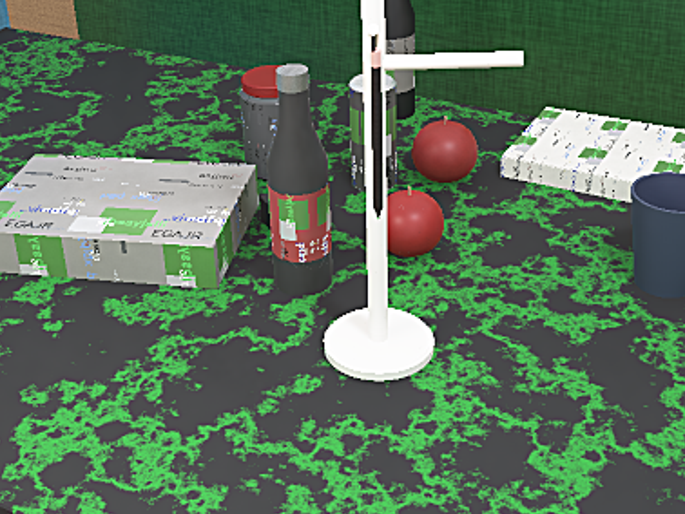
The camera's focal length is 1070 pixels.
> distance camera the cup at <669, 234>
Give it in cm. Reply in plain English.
It's 100.9 cm away.
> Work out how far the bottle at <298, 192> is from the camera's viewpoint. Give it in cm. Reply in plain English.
Estimated at 101.0 cm.
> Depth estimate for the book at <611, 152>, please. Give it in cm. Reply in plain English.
About 126.7 cm from the camera.
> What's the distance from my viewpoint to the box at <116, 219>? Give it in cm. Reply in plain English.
About 111.0 cm from the camera.
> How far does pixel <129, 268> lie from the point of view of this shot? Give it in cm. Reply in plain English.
I'd say 109.1 cm.
